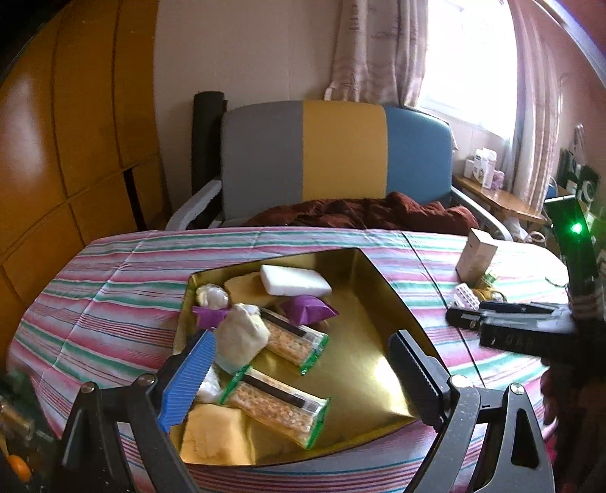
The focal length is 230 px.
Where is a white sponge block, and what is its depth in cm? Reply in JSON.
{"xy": [280, 281], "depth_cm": 31.5}
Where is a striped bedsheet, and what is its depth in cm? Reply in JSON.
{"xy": [121, 322], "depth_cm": 30.5}
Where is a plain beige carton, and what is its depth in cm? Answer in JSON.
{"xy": [474, 261], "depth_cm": 35.9}
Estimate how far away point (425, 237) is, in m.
0.526
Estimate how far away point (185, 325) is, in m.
0.263
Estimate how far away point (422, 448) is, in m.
0.163
